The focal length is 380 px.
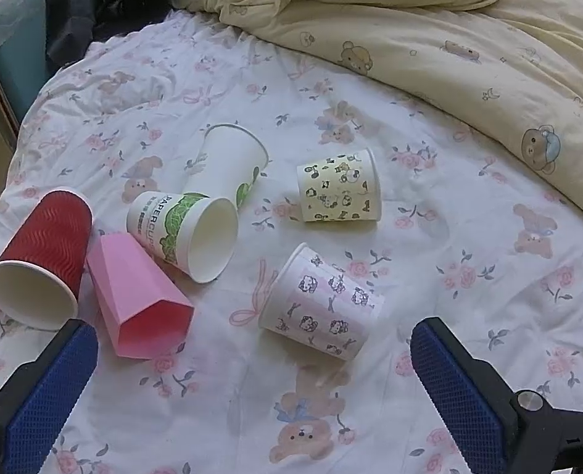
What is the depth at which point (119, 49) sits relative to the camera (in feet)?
2.060

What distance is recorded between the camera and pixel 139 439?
235 mm

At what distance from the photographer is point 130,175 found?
0.404 meters

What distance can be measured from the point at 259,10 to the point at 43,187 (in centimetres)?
46.9

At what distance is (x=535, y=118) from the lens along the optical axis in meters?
0.349

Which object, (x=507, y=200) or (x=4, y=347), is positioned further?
(x=507, y=200)

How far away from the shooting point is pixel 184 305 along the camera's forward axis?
27.1cm

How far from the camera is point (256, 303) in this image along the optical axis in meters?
0.313

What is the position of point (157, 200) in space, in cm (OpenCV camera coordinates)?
(-11.4, -3.1, 30.9)

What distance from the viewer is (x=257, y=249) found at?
0.344 metres

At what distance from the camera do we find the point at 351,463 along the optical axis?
21.9cm

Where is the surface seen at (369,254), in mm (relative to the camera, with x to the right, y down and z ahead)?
(70, 16, 336)

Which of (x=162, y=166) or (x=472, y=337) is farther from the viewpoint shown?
(x=162, y=166)

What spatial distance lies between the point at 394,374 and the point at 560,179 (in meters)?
0.278

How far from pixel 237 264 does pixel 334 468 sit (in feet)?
0.633

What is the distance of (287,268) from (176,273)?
127mm

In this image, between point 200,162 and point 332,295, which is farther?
point 200,162

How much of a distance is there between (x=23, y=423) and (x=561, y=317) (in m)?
0.361

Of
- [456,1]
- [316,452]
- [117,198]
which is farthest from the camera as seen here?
[456,1]

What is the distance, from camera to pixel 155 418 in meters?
0.248

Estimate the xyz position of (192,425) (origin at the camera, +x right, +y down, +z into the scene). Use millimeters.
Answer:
(-68, 138, 246)

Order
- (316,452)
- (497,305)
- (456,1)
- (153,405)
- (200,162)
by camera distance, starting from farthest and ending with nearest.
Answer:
(456,1), (200,162), (497,305), (153,405), (316,452)

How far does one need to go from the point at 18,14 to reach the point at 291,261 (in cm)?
64.7
